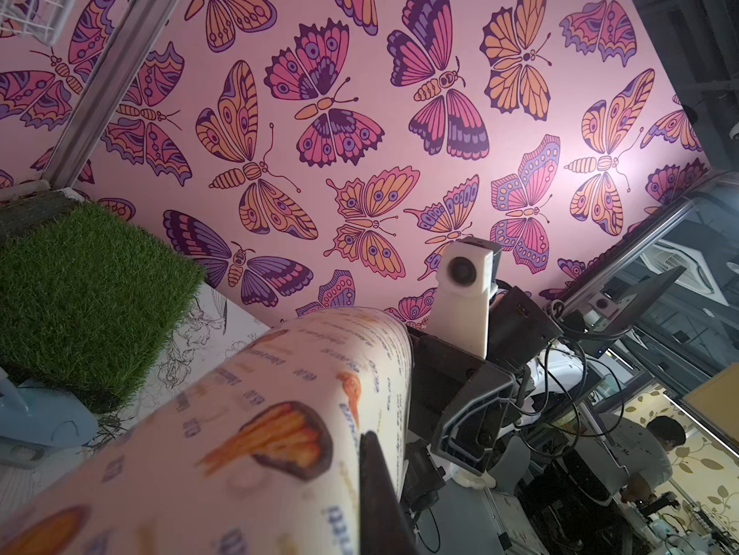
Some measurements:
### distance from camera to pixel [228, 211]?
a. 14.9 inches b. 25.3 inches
b

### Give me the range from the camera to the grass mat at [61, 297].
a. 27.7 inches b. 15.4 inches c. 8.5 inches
b

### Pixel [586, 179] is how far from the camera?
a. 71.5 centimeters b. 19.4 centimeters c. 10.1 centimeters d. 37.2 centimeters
a

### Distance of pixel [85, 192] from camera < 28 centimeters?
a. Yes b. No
b

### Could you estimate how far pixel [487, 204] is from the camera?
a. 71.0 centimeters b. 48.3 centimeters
a

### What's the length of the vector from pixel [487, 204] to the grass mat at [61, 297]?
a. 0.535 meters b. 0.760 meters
b

